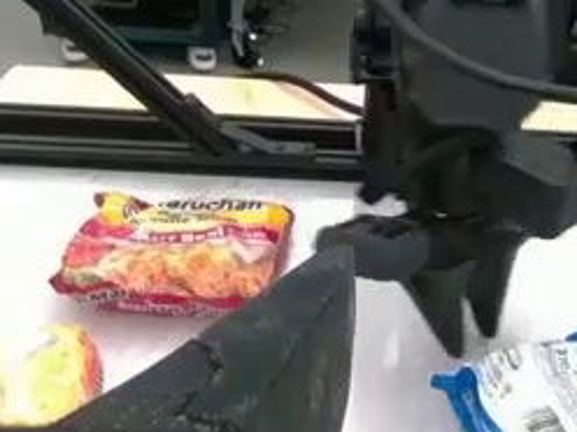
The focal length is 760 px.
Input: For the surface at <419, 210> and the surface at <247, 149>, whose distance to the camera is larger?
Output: the surface at <247, 149>
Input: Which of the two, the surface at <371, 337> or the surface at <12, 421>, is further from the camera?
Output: the surface at <371, 337>
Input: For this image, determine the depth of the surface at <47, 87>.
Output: approx. 717 mm
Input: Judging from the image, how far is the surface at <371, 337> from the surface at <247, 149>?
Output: approx. 199 mm
